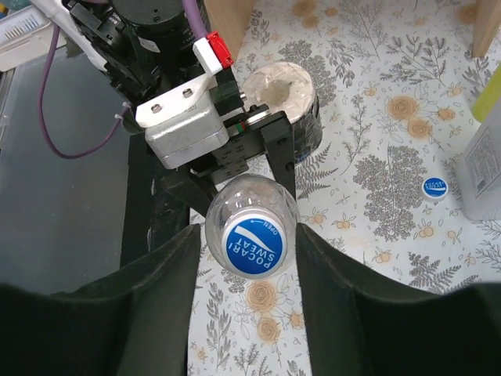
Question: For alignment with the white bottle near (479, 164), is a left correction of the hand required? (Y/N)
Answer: N.

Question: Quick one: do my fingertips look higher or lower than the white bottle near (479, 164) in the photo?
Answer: In the photo, the fingertips appear lower than the white bottle near (479, 164).

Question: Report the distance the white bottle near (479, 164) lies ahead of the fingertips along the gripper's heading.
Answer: 5.4 in ahead.

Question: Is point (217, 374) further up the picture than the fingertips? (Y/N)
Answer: N.

